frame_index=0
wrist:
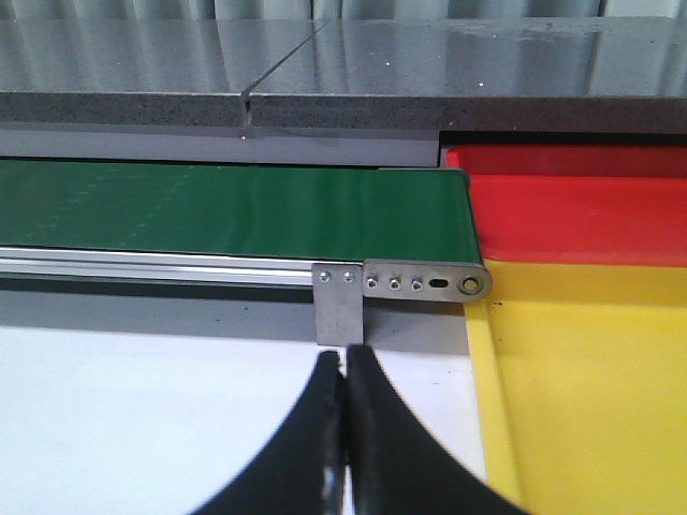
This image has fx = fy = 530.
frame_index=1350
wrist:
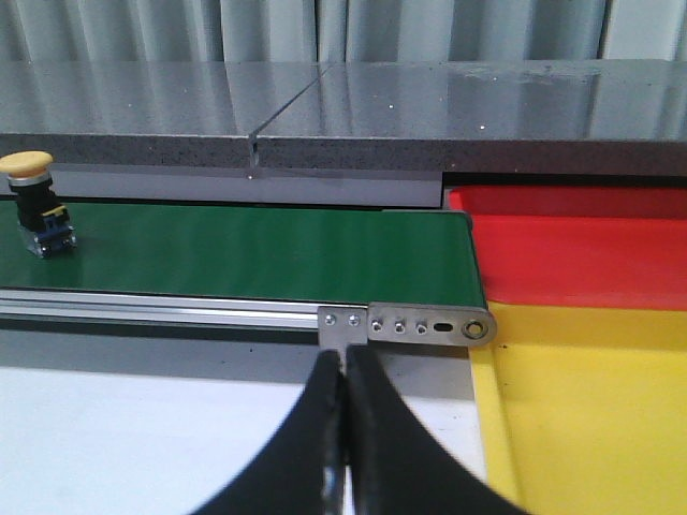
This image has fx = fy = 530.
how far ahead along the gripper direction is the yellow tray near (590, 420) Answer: 18.0 cm
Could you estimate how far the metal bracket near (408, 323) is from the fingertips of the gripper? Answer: 22.8 cm
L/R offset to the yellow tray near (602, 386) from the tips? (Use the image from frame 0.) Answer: 15.8 cm right
